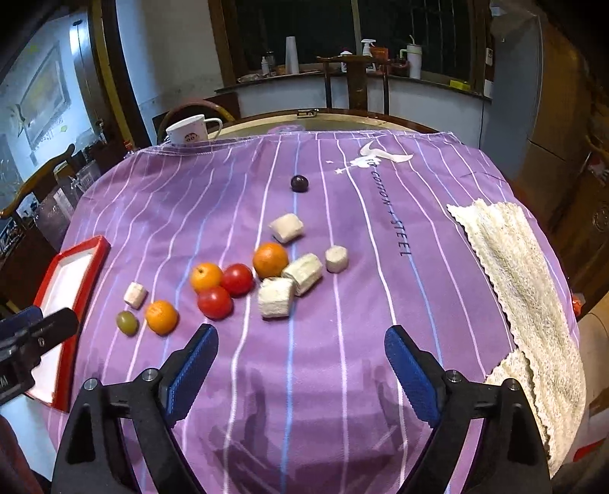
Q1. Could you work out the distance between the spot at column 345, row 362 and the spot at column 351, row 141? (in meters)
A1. 0.450

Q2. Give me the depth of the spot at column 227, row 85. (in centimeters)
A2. 122.8

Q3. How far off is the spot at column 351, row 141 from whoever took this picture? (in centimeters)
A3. 45.2

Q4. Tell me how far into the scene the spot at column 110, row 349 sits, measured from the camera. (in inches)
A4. 7.5

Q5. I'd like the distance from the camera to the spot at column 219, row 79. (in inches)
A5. 47.2

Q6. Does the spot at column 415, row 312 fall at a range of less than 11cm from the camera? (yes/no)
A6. No.

